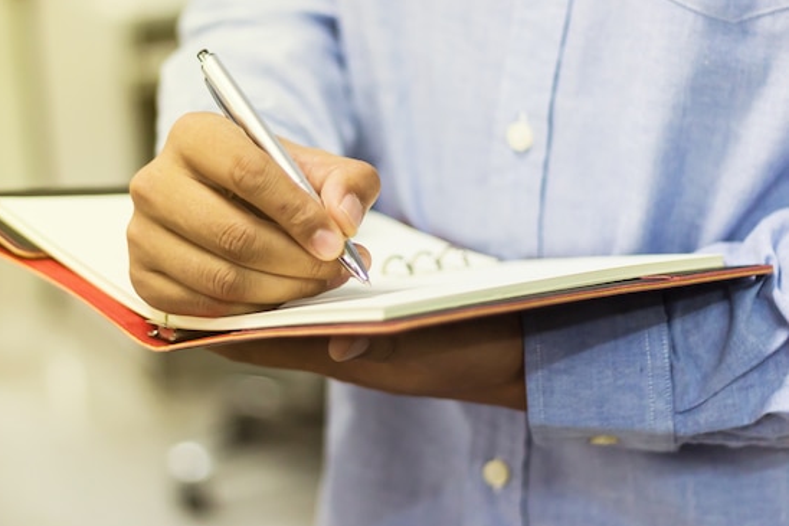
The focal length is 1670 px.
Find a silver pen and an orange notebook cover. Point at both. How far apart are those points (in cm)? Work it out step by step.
Silver pen: at (264, 140), depth: about 70.9 cm
Orange notebook cover: at (161, 337), depth: about 70.8 cm
Difference across the image: about 9.4 cm
Depth difference = 70.9 - 70.8 = 0.1 cm
Straight-line distance = sqrt(difference across the image^2 + depth difference^2) = sqrt(9.4^2 + 0.1^2) = 9.4 cm
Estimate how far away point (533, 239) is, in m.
0.824
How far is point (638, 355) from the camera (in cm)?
73.7
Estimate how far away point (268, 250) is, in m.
0.685
